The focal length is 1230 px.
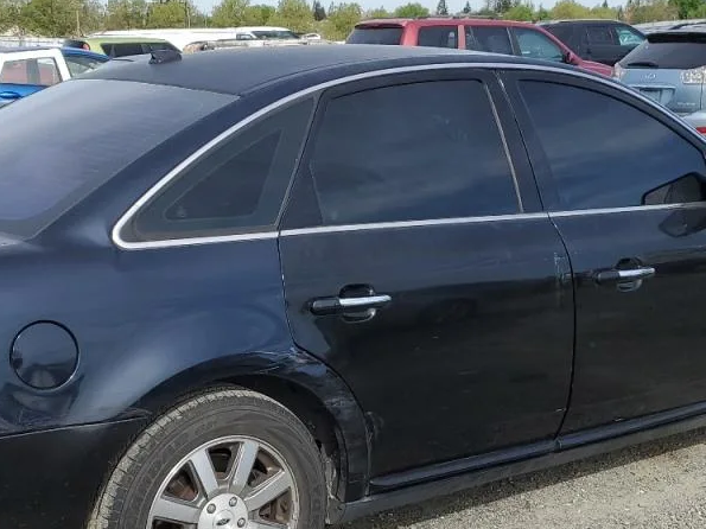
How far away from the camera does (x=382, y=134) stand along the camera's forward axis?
3803 mm

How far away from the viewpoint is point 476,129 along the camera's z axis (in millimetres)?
4024

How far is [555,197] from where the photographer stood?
13.5ft

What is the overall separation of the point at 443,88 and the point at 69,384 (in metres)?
1.64

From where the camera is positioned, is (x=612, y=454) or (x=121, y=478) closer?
(x=121, y=478)

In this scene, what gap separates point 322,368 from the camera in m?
3.44

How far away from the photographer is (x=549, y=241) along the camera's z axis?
4.00 m

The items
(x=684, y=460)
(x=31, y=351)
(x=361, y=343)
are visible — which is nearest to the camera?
(x=31, y=351)

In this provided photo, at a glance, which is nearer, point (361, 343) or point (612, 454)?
point (361, 343)

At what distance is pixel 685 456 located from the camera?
196 inches

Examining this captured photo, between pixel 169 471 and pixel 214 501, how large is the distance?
183 mm

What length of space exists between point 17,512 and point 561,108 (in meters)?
2.30

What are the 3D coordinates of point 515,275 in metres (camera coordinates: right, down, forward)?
(0.50, 0.04, 3.88)

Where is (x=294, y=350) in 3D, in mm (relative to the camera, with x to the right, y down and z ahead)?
(-160, 236, 3375)

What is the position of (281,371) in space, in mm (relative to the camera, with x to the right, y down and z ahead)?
(-194, 293, 3347)

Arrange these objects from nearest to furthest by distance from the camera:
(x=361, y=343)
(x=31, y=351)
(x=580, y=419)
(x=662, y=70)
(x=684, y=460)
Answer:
1. (x=31, y=351)
2. (x=361, y=343)
3. (x=580, y=419)
4. (x=684, y=460)
5. (x=662, y=70)

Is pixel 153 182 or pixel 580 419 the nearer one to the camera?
pixel 153 182

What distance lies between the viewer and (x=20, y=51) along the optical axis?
13.9m

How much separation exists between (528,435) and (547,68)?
4.06 feet

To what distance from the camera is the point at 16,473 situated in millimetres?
2934

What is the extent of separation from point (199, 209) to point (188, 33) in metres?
25.4

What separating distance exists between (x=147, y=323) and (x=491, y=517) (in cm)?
170

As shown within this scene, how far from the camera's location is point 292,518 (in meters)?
3.44
